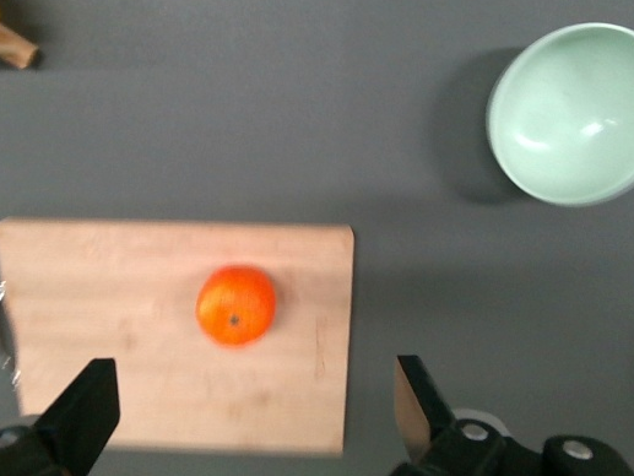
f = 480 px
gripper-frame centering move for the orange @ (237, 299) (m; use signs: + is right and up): -0.032, -0.034
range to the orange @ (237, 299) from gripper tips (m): 0.231
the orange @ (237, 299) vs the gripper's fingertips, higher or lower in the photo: higher
